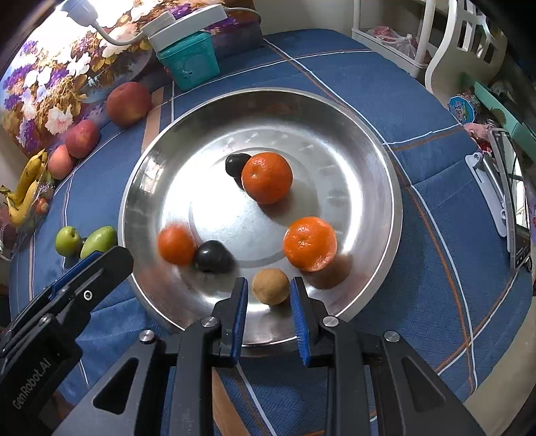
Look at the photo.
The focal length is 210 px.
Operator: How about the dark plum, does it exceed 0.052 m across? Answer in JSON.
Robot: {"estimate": false}
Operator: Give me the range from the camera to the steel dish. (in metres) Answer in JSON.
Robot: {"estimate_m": 0.140}
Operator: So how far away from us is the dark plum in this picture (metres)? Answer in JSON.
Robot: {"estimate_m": 0.142}
